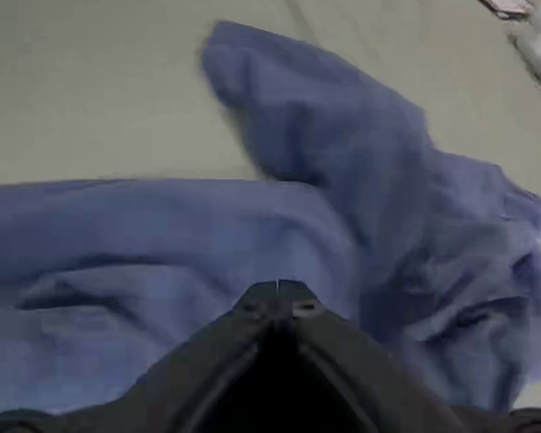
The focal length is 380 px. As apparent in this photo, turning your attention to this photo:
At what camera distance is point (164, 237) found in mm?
218

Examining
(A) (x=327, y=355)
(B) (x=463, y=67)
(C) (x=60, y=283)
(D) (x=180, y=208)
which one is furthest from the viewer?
(B) (x=463, y=67)

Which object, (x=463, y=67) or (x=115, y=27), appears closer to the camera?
(x=115, y=27)

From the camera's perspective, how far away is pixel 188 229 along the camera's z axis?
0.223 m

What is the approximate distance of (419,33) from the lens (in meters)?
0.423

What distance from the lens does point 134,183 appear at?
0.228 m

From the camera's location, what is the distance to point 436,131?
0.340 meters

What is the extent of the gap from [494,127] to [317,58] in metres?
0.233

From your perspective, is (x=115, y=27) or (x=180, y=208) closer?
(x=180, y=208)

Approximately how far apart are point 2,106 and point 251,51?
216mm

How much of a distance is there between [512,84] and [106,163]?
51.1cm

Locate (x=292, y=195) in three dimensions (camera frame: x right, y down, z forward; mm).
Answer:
(14, -13, 243)

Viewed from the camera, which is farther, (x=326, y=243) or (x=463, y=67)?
(x=463, y=67)

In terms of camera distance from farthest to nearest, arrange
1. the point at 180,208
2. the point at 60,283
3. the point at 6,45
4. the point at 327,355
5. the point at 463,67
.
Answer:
the point at 463,67, the point at 6,45, the point at 180,208, the point at 60,283, the point at 327,355

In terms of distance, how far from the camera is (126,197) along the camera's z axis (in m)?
0.221

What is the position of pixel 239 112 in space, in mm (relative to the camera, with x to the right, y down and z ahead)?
(-25, -82, 291)

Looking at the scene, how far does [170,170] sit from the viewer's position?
0.837 feet

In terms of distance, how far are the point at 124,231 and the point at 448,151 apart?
0.289 meters

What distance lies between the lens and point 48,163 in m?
0.233

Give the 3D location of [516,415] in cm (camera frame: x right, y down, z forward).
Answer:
(4.7, 4.2, 5.9)

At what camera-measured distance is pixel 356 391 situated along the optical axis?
70 mm

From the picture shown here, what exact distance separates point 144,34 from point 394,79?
253 mm

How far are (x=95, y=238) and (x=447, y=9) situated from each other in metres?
0.581
